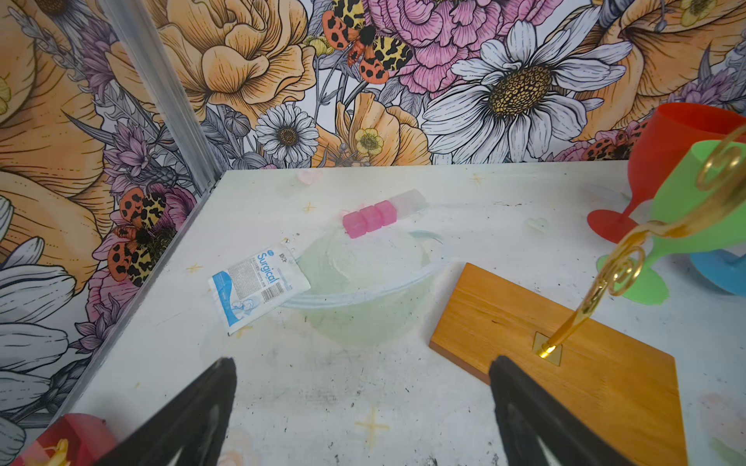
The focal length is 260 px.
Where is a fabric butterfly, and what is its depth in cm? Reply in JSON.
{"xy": [133, 256], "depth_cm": 41.4}
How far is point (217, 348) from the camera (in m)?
0.31
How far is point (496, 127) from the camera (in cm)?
52.4
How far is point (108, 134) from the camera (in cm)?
37.9
